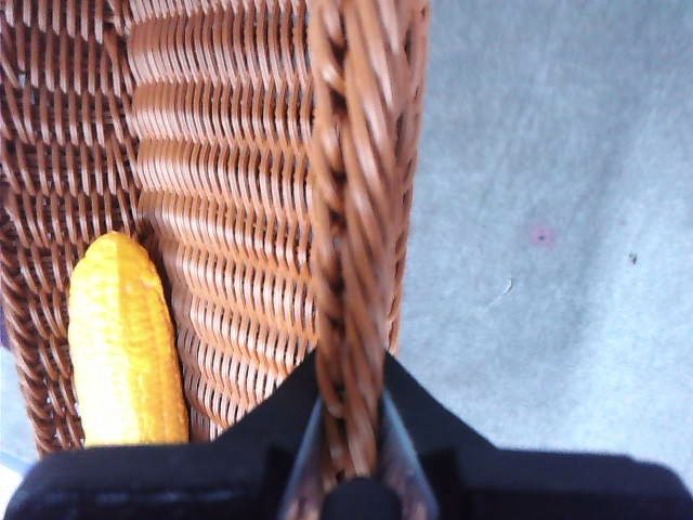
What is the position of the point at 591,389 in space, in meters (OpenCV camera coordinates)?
(0.110, 0.061, 0.228)

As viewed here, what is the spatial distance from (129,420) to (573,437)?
0.657 ft

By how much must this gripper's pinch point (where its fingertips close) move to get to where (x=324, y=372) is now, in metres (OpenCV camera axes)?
(-0.006, -0.003, -0.034)

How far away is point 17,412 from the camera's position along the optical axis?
40.1 centimetres

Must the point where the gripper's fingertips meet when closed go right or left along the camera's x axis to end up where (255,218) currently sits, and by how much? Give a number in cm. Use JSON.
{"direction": "left", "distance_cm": 3.6}

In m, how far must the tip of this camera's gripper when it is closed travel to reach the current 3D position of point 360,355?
0.038

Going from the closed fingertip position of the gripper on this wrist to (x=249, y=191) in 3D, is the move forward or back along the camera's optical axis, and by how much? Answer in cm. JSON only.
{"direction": "forward", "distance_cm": 4.1}

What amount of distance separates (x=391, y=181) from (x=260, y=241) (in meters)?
0.095

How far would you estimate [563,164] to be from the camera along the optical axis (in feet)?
0.699

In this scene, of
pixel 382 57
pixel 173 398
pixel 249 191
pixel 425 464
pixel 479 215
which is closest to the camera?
pixel 425 464

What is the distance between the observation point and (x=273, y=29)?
0.160 m

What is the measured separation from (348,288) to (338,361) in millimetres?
16

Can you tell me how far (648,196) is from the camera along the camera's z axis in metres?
0.204

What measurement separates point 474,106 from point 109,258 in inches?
6.66

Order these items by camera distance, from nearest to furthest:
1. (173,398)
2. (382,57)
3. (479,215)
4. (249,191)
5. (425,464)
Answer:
(425,464)
(382,57)
(249,191)
(173,398)
(479,215)

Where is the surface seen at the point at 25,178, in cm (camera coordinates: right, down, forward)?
(-13.6, -3.3, 20.2)

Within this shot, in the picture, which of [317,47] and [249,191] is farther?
[249,191]

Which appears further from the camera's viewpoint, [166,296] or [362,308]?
[166,296]

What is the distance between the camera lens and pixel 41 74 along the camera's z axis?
199 mm

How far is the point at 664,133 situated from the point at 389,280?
164 mm

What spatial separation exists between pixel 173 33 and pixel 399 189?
0.141 metres

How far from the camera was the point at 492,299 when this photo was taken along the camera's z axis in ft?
0.779

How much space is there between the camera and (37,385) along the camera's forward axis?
21.2 cm

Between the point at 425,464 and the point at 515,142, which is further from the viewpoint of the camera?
the point at 515,142

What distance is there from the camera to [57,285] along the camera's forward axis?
213mm

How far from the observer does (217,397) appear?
0.200 m

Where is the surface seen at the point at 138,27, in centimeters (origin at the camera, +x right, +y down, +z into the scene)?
(-8.9, -9.4, 20.1)
